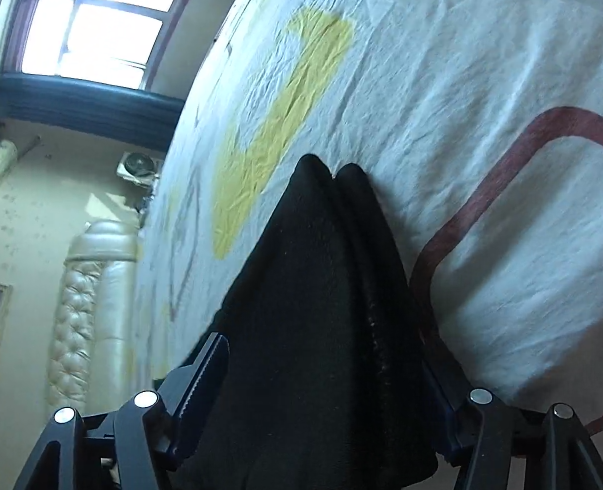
What is the range offset of the spot at (x=66, y=330) behind the spot at (x=469, y=175), in inches?
Answer: Around 50.6 inches, I think.
What is the range offset of the spot at (x=149, y=80) behind the spot at (x=471, y=345), in inches?
Answer: Around 94.6 inches, I think.
What is the range offset of the spot at (x=382, y=217) behind the spot at (x=513, y=165), in inches?
Answer: Around 1.9 inches, I think.
Find the depth of the spot at (x=511, y=340). Report lengths in inches.
Answer: Somewhere near 3.1 inches.
For the log: distance between the spot at (x=471, y=345) and the spot at (x=513, y=165), in inches?
Answer: I get 2.5 inches.
How far apart are the spot at (x=382, y=217) and the spot at (x=66, y=330) in real space, point to point, in inches?
Answer: My estimate is 77.6 inches.
Calculate the distance from the spot at (x=511, y=340) to the spot at (x=149, y=80). Report lengths in inches.
Answer: Roughly 131.5 inches.
